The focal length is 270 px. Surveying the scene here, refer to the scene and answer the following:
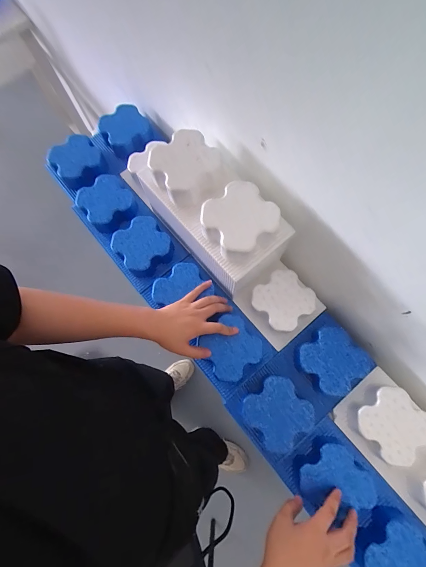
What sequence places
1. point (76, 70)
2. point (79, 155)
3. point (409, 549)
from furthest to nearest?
point (76, 70), point (79, 155), point (409, 549)

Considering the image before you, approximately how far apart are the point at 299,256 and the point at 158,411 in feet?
1.418

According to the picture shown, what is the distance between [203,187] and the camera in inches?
19.90

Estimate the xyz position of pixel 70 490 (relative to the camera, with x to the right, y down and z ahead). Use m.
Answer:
(-0.230, 0.334, 0.439)

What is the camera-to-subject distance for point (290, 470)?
532 mm

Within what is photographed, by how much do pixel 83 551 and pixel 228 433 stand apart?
120.2cm

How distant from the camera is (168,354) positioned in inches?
54.87

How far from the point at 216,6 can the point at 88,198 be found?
1.492 feet

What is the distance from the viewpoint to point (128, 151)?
727 mm

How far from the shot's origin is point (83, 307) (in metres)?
0.460

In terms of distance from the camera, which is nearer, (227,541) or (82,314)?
(82,314)

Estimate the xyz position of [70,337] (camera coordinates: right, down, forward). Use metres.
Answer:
(-0.248, 0.094, 0.474)

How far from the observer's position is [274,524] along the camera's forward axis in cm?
43.6

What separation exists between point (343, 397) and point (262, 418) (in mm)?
181

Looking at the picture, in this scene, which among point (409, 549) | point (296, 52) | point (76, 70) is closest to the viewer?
point (409, 549)

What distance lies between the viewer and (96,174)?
0.678 meters

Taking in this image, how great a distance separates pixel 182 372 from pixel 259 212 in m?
1.119

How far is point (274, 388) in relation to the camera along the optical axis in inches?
20.57

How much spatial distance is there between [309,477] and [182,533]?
0.233 m

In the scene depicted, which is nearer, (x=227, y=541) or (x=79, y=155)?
(x=79, y=155)

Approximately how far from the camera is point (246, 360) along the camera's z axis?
0.542 metres

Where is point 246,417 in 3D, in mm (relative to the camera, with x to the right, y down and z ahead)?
(64, 255, 520)

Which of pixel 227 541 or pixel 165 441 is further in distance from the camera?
pixel 227 541
